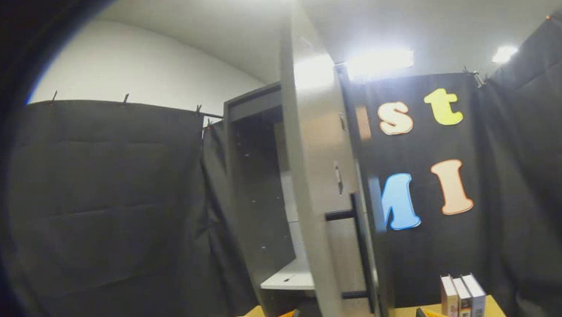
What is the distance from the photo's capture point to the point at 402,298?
2.569ft

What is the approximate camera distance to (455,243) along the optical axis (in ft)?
2.442

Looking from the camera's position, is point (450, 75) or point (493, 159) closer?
point (493, 159)

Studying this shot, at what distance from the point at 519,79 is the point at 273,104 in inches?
37.22

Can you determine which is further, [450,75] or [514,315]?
[450,75]

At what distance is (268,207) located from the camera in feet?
2.643

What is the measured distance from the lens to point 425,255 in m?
0.799

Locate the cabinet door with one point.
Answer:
(335, 230)

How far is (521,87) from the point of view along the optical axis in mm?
573

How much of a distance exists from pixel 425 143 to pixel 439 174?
0.604 feet

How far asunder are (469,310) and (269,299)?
57.0cm

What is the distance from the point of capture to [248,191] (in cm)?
73.8

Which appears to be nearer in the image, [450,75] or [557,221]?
[557,221]

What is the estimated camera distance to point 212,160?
1.478 m

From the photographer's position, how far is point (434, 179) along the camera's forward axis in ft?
2.937

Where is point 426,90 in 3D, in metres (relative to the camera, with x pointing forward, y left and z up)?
(1.064, -0.707, 0.453)

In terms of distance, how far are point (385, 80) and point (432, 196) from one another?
2.536ft

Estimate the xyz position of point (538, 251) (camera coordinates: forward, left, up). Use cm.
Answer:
(41.4, -88.1, -32.8)
